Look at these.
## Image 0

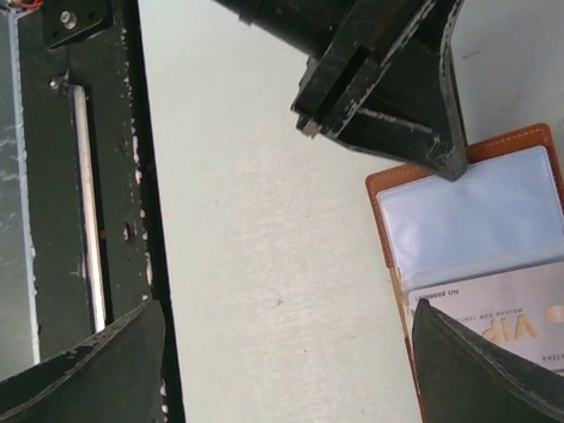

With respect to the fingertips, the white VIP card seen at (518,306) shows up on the right side of the frame.
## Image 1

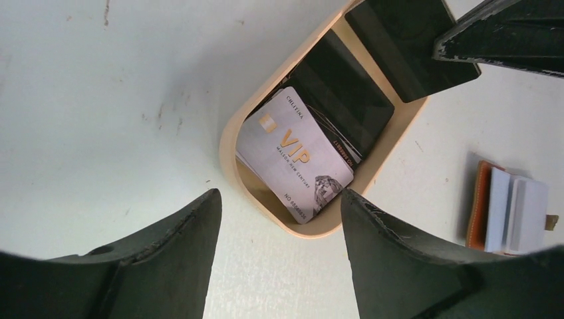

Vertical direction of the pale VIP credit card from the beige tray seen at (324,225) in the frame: up
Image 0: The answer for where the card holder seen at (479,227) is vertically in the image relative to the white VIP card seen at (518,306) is up.
